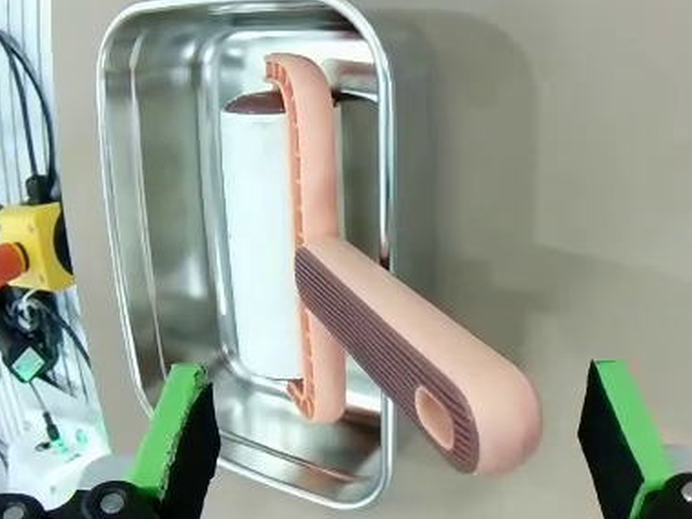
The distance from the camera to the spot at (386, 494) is 29.9 cm.
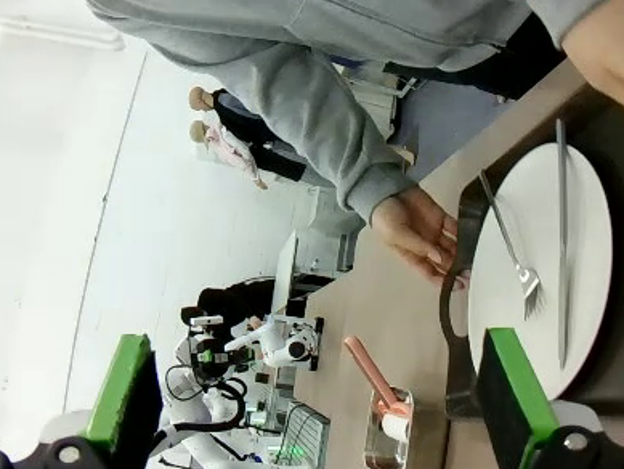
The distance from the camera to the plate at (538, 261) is 53.8 cm.
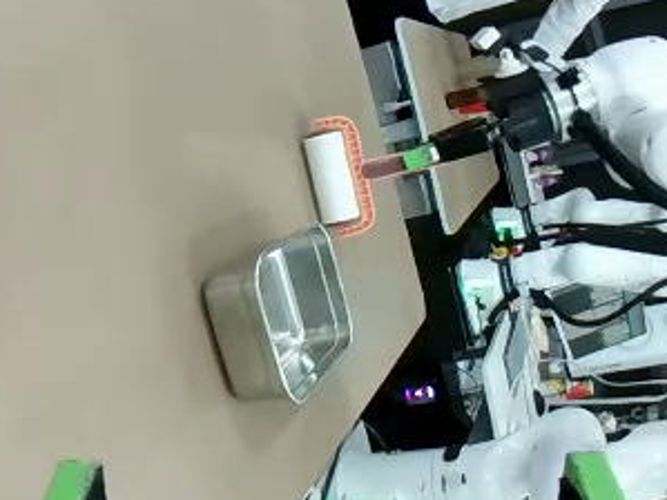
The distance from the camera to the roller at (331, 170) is 90.9 cm.
